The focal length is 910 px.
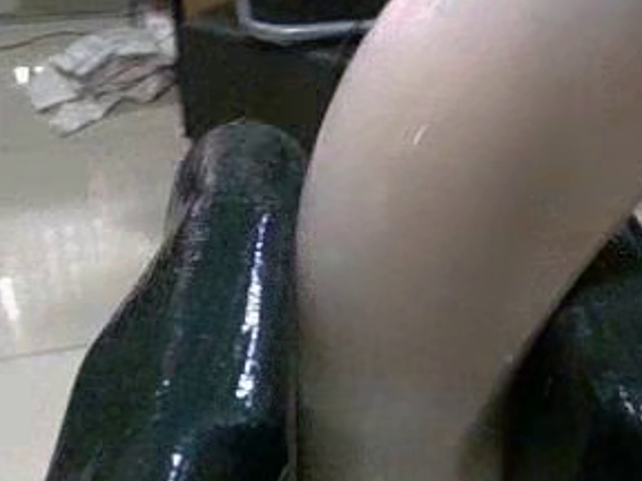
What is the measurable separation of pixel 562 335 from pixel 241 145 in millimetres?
39

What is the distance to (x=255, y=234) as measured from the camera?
0.067 m

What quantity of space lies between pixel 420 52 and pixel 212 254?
0.067 ft

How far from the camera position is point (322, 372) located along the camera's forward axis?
0.231 ft

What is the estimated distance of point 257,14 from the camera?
1.180 meters

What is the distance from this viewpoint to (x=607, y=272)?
68 mm

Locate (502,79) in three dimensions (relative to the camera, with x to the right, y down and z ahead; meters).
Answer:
(0.012, -0.010, 0.057)

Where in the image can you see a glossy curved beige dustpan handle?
(607, 12)

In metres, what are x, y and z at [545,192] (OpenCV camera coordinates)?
(0.015, -0.003, 0.059)

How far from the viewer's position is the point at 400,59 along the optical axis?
0.203ft

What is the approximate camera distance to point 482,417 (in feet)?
0.233

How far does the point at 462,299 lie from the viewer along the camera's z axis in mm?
63

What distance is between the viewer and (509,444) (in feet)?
0.247

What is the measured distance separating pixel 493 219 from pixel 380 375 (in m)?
0.015
